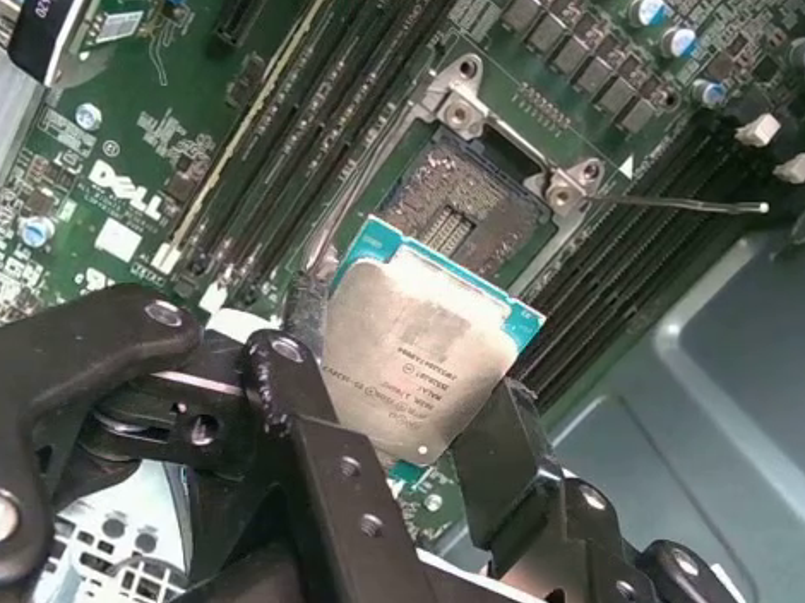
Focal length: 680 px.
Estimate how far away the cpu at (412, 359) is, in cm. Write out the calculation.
Actual span ≈ 4.2 cm
Endpoints: (326, 307), (484, 403)
Span in pixels = √((484 - 326)² + (403 - 307)²) = 185 px
Distance = focal length × actual span / span in pixels = 680 × 4.2 / 185 = 15.4 cm
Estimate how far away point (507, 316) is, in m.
0.144
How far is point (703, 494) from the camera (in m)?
0.212
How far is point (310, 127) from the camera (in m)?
0.224
